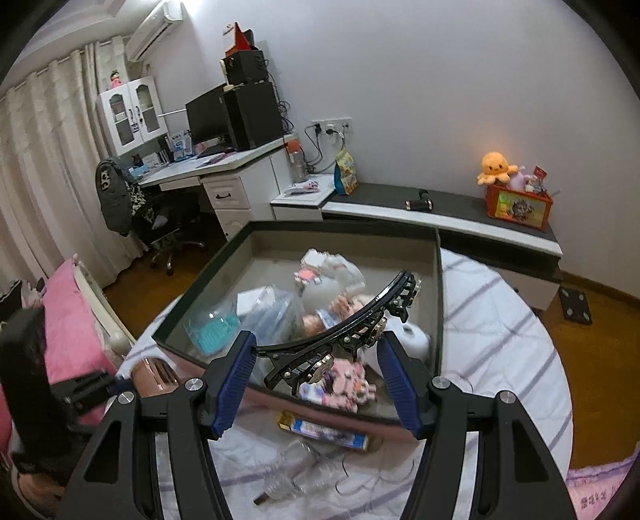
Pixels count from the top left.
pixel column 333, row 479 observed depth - 15 centimeters
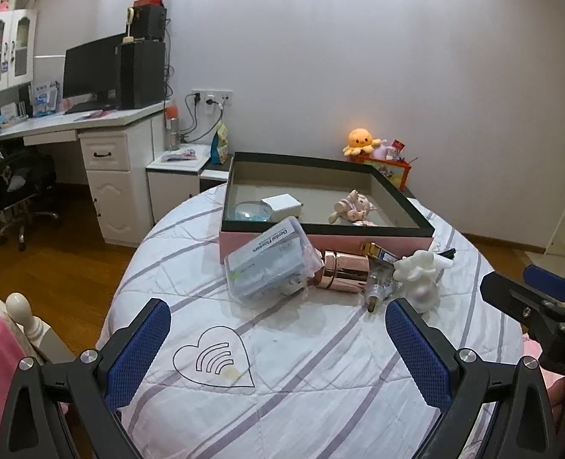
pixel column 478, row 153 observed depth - 142 centimeters
